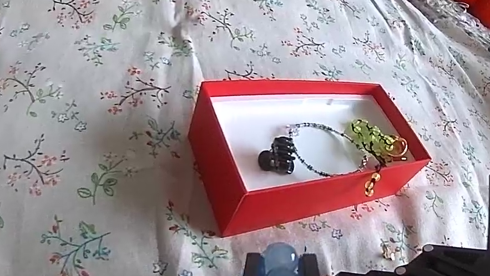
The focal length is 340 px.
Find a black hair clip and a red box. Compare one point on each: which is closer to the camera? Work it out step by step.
Black hair clip: pixel (276, 159), depth ≈ 21.7 cm
Red box: pixel (239, 209), depth ≈ 19.6 cm
Compare the depths: 19.6 < 21.7
Closer: red box
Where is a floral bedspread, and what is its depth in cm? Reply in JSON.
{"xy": [30, 211], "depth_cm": 17.6}
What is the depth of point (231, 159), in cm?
19.4
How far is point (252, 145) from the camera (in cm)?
23.3
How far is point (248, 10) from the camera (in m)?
0.361
